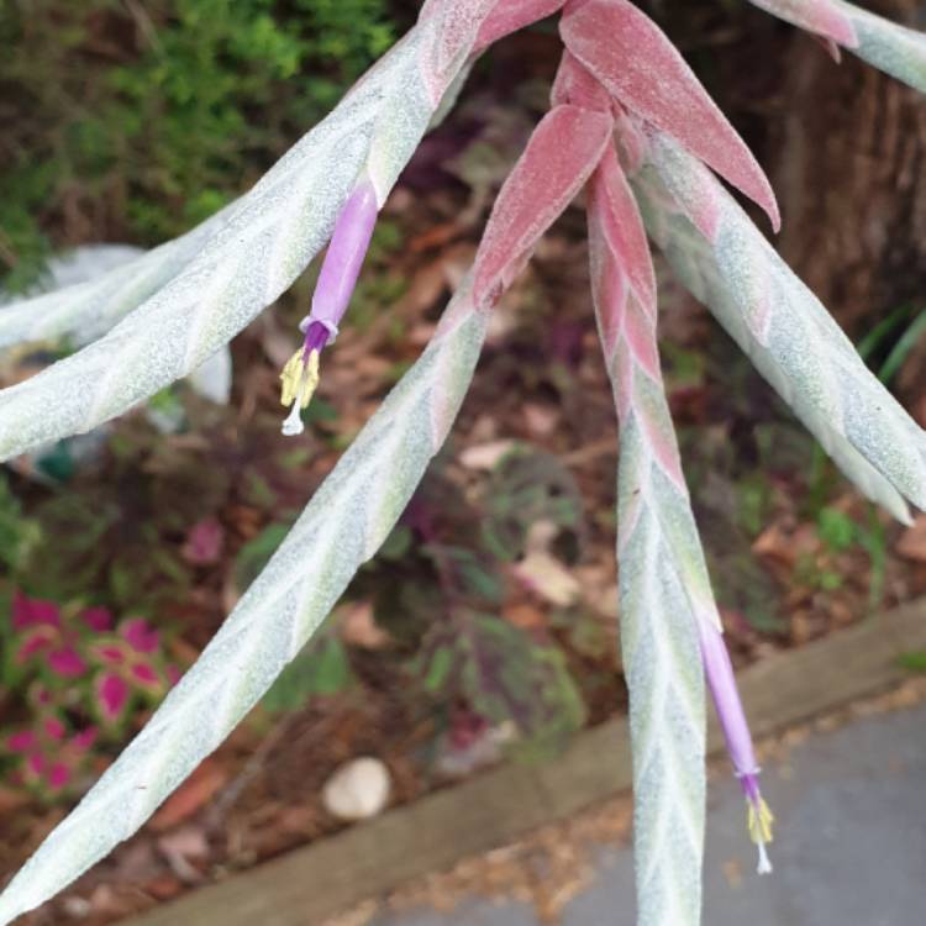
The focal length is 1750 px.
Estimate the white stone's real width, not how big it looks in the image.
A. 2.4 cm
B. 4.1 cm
B
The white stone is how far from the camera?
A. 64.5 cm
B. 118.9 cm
B
